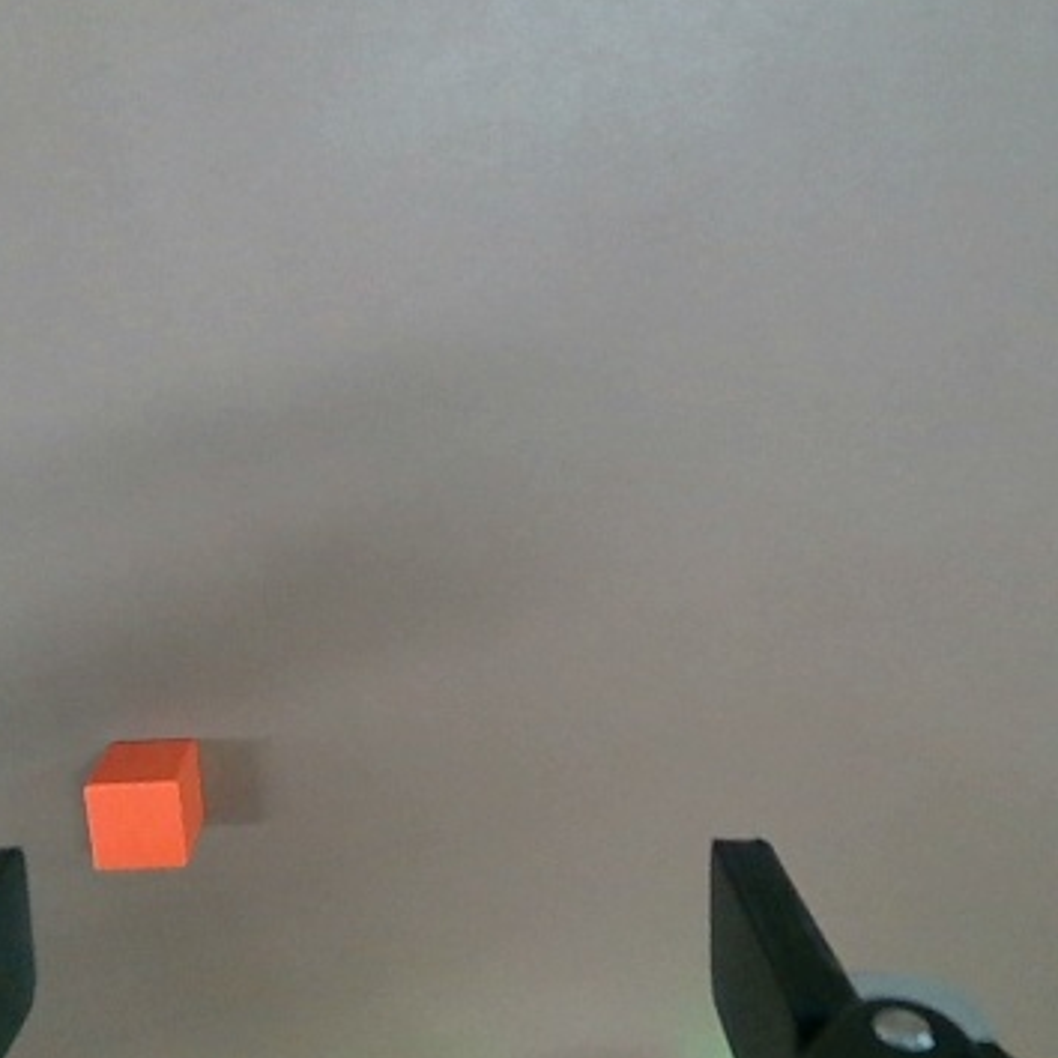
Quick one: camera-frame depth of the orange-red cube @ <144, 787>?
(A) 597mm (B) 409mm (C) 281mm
A
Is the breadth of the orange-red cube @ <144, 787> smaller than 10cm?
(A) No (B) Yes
B
